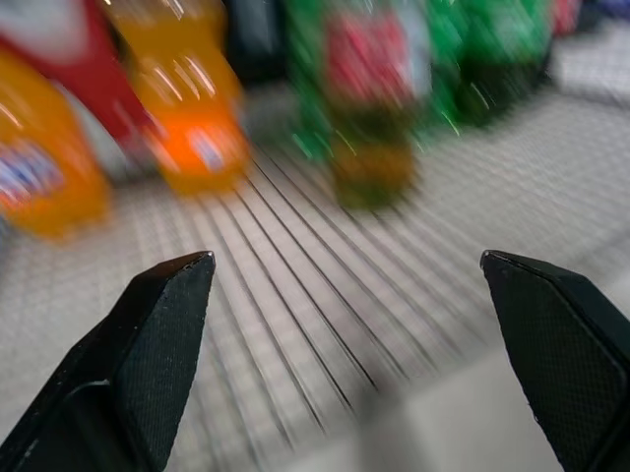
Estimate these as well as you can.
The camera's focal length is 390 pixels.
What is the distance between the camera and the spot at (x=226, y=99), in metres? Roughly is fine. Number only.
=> 0.24
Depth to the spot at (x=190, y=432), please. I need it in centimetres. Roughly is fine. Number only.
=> 14
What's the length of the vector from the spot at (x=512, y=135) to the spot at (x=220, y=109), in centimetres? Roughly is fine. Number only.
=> 23
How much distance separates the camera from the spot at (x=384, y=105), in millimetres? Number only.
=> 202
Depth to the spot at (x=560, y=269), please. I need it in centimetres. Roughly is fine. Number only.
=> 8
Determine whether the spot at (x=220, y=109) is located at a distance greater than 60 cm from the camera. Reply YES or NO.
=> NO
